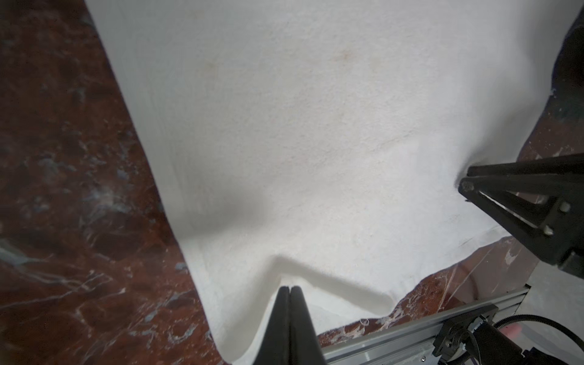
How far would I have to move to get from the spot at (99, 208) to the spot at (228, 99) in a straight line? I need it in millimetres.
77 mm
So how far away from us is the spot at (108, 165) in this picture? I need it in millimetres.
91 mm
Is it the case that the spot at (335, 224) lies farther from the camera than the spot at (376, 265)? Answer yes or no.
No
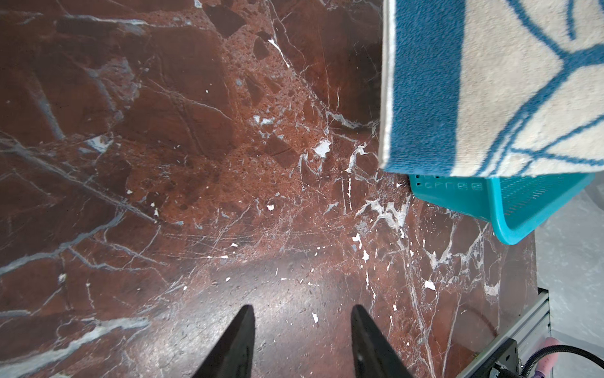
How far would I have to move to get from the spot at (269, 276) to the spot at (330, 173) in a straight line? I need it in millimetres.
111 mm
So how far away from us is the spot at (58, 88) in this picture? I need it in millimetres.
136 mm
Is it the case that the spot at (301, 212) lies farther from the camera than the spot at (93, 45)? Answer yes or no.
Yes
